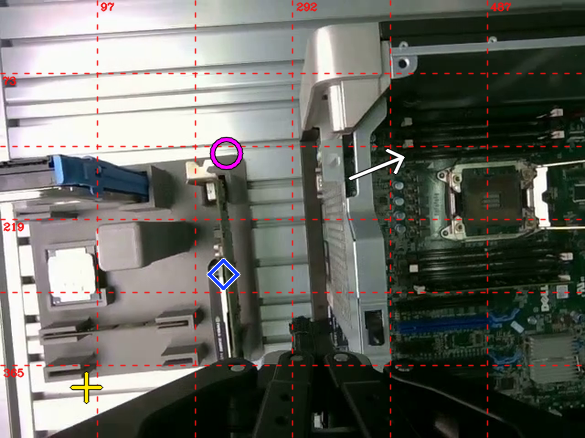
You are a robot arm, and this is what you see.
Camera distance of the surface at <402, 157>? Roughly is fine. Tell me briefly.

The depth is 0.35 m.

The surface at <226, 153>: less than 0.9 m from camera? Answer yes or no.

Yes.

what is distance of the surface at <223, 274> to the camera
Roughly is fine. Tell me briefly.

0.28 m, roughly.

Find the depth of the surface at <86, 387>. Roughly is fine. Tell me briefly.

Looks like 0.37 m.

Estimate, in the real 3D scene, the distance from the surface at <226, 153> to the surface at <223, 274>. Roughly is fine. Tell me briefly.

About 0.14 m apart.

